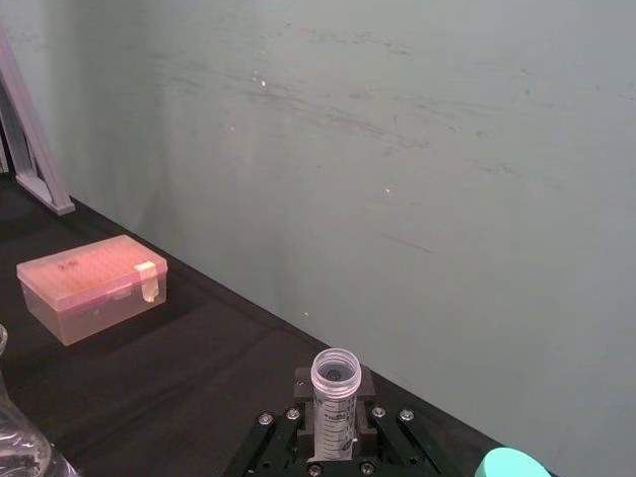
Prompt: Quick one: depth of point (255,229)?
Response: 0.929 m

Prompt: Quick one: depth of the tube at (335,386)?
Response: 0.140 m

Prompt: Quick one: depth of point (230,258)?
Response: 1.016 m

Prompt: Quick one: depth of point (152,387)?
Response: 0.348 m

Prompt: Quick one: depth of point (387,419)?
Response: 0.135 m

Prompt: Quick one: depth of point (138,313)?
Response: 0.425 m

